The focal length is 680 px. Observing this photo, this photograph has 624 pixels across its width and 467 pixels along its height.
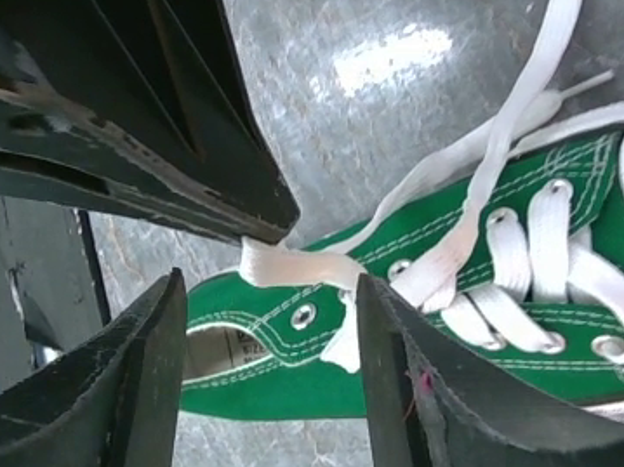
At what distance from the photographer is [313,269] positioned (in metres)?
0.189

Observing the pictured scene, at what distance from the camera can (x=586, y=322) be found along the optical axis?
0.202 m

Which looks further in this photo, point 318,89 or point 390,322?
point 318,89

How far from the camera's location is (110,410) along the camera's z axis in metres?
0.083

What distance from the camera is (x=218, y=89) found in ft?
0.515

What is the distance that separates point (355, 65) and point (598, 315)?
0.138 meters

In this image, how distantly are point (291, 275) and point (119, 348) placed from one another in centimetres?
8.3

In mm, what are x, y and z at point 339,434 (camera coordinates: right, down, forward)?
(12, 89, 306)

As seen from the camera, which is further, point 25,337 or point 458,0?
point 25,337

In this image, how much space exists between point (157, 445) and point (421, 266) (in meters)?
0.121

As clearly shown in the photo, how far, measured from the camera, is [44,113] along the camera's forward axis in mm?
102

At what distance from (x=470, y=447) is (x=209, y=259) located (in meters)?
0.276

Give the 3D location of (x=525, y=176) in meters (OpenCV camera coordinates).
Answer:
(0.066, -0.018, 0.212)

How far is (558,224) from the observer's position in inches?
7.74

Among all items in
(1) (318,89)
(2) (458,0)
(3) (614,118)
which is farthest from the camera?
(1) (318,89)

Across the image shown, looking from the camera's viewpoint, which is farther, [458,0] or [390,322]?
[458,0]

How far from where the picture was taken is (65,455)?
64 mm

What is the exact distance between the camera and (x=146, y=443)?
100mm

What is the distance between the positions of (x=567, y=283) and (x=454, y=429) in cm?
14.4

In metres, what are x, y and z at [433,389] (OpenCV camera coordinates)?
(0.015, 0.020, 0.088)

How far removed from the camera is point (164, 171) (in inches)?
5.16

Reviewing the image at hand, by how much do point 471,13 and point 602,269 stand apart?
0.110 metres

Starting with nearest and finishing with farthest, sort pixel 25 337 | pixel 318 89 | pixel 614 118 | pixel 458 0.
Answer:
pixel 614 118, pixel 458 0, pixel 318 89, pixel 25 337
